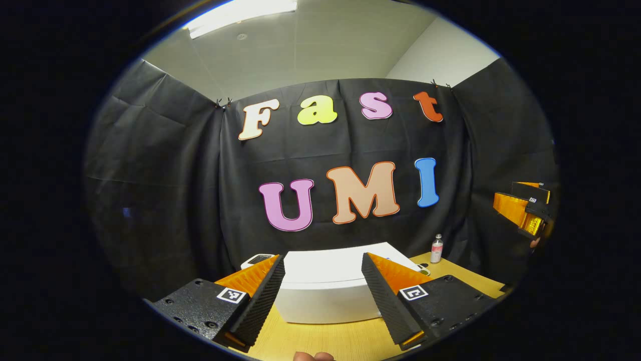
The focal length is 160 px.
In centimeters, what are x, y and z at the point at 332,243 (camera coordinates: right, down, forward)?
(6.4, 33.9, 74.7)

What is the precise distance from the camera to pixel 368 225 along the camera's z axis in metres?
0.732

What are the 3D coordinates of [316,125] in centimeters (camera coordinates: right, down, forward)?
(-2.0, -36.0, 81.8)

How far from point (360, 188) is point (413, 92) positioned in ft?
2.847

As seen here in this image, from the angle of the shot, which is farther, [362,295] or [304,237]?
[304,237]

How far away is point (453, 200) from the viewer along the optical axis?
0.671m

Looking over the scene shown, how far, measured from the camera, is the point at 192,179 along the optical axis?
64.9cm

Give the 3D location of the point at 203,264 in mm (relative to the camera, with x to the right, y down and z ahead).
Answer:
(-621, 487, 573)

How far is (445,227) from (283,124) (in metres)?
1.164

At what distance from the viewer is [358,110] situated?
0.807 metres

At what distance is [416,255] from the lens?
2.274 ft

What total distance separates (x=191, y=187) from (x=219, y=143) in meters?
0.391

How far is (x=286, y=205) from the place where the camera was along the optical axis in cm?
78.9

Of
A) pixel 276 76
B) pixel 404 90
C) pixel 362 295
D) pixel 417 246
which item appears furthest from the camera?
pixel 276 76

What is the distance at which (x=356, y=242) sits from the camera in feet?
2.415

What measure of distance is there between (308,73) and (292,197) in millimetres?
1773

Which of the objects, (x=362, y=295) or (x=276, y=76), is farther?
(x=276, y=76)

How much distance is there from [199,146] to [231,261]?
791 millimetres

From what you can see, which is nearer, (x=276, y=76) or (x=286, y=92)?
(x=286, y=92)

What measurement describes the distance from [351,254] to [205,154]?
3.103 ft

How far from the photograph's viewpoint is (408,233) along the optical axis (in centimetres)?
70.4

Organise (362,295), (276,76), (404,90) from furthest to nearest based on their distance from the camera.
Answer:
(276,76), (404,90), (362,295)

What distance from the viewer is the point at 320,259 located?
465 millimetres
